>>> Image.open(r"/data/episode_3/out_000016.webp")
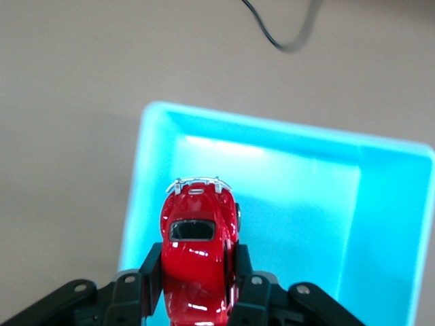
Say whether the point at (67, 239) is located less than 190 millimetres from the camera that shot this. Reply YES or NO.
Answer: NO
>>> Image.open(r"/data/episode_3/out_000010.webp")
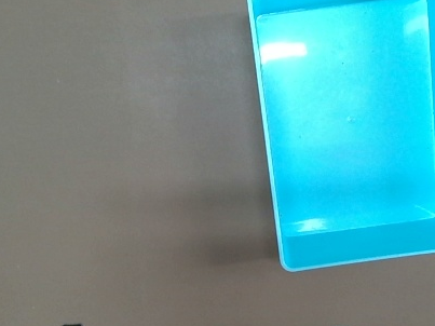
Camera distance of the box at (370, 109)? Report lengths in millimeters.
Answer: 546 millimetres
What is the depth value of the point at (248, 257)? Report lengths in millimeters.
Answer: 577 millimetres
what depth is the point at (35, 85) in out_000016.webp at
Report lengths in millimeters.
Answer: 309 millimetres
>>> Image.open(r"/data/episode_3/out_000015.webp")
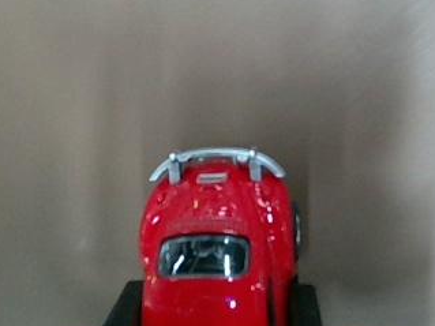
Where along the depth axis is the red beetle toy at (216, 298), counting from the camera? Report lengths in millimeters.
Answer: 127 millimetres
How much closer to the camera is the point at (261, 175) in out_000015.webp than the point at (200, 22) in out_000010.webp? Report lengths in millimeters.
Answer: 401 millimetres
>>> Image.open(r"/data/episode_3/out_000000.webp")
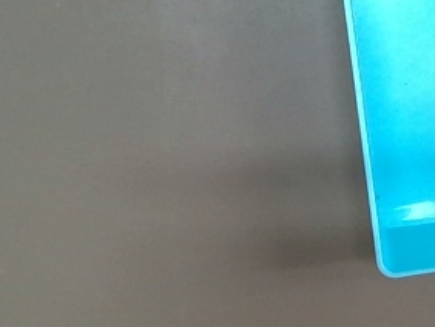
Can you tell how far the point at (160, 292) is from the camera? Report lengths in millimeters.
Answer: 608 millimetres
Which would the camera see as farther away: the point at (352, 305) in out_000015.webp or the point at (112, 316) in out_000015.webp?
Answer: the point at (352, 305) in out_000015.webp
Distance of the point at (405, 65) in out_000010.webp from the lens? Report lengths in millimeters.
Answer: 537 millimetres
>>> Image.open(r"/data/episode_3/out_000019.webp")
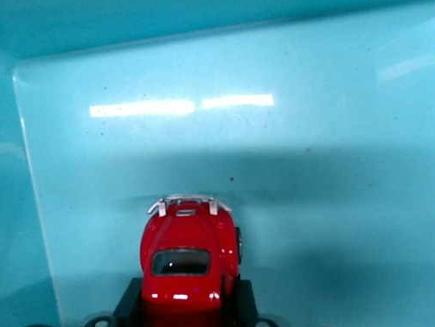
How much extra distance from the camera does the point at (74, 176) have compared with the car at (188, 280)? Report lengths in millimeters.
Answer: 49 millimetres
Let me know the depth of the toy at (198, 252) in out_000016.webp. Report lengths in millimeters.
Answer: 124 millimetres
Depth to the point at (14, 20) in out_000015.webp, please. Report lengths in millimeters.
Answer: 175 millimetres
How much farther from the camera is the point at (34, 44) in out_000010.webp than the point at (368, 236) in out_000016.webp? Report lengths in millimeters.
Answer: 286 millimetres
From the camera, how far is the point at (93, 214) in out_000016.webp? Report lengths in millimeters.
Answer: 307 millimetres
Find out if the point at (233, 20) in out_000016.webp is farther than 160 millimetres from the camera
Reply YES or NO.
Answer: YES
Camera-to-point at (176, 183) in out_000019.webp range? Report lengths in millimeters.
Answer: 172 millimetres
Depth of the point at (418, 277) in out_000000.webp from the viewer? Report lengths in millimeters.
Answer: 562 millimetres
